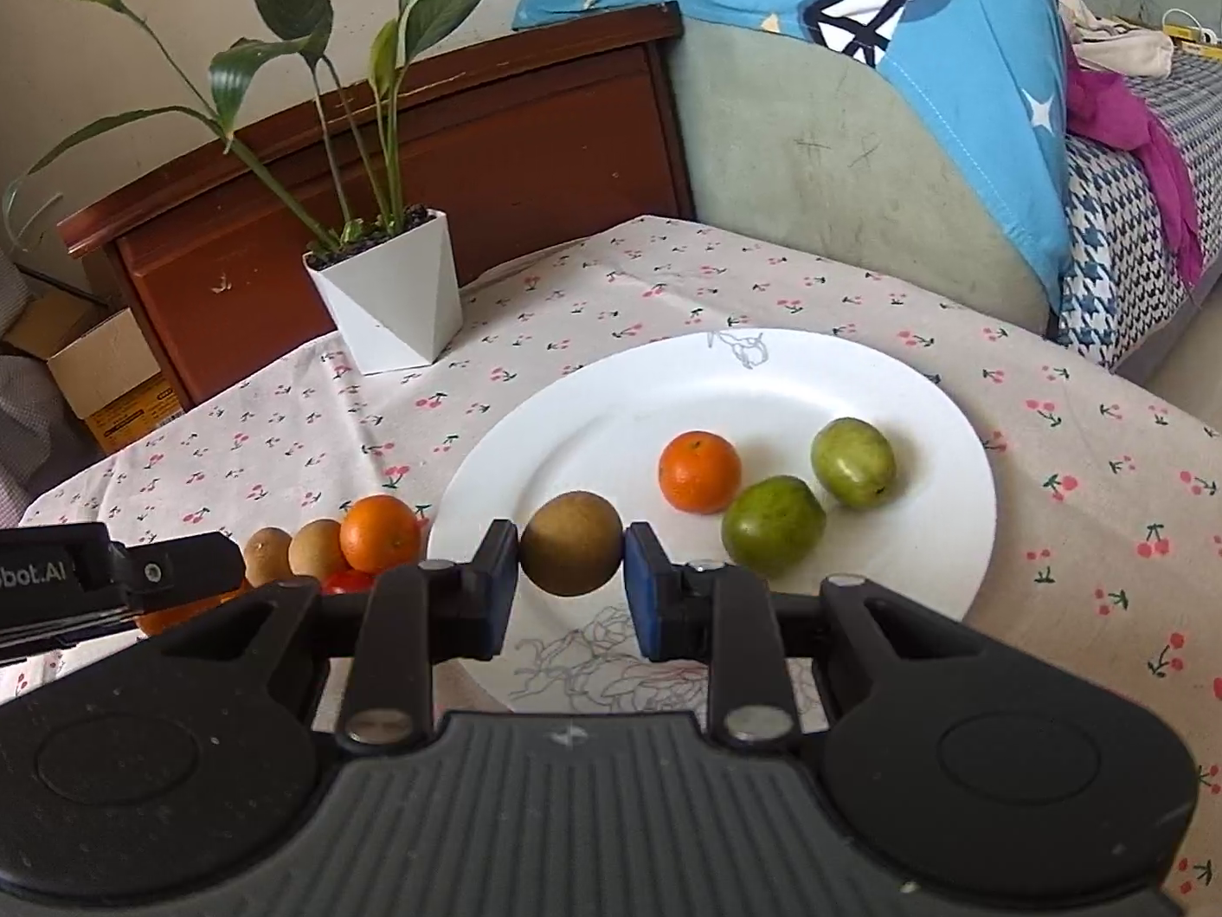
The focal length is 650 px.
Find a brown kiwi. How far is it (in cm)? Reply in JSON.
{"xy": [573, 541], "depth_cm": 12.9}
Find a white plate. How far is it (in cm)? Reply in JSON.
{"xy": [906, 392], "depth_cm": 22.8}
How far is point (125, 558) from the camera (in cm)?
10.6
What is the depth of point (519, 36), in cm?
41.0
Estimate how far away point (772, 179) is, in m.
0.446
